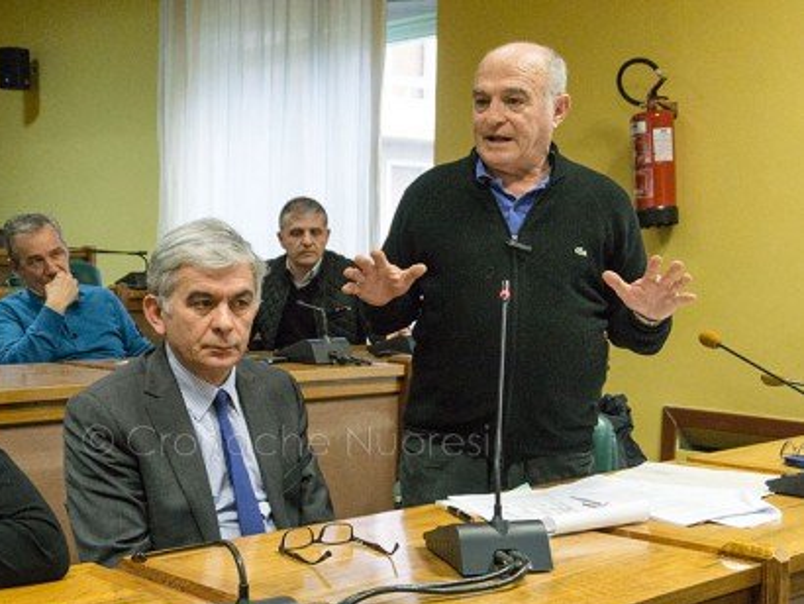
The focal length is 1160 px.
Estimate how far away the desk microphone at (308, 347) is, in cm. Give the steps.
Edge pixels: (274, 353), (350, 353)
Actual size across the line of sight: about 25.3 cm
Size in the image = 350 - 274 = 76 px
Depth = focal length * actual size / size in the image = 1160 * 25.3 / 76 = 386.2 cm
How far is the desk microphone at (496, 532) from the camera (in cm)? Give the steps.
Edge pixels: (503, 280), (548, 572)
Actual size across the line of sight: about 39.1 cm
Size in the image = sqrt((548 - 503)^2 + (572 - 280)^2) = 295 px
Depth = focal length * actual size / size in the image = 1160 * 39.1 / 295 = 153.7 cm
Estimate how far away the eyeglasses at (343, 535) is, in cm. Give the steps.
Edge pixels: (280, 553), (397, 541)
Actual size across the line of sight: about 17.6 cm
Size in the image = sqrt((397 - 280)^2 + (553 - 541)^2) = 118 px
Depth = focal length * actual size / size in the image = 1160 * 17.6 / 118 = 173.0 cm
